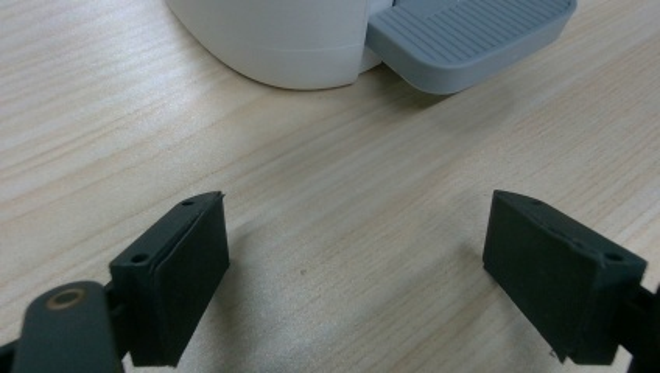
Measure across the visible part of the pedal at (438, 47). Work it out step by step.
Actual size ~ 6.0 cm
Opposite edges: (371, 47), (540, 47)
Apparent size = 540 - 371 = 169 px
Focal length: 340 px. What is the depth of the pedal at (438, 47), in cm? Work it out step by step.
Depth = focal length * actual size / apparent size = 340 * 6.0 / 169 = 12.1 cm
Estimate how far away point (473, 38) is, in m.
0.110
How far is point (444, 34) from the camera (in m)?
0.111
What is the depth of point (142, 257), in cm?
6.1
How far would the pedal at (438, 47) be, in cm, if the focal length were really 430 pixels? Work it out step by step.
Depth = focal length * actual size / apparent size = 430 * 6.0 / 169 = 15.3 cm
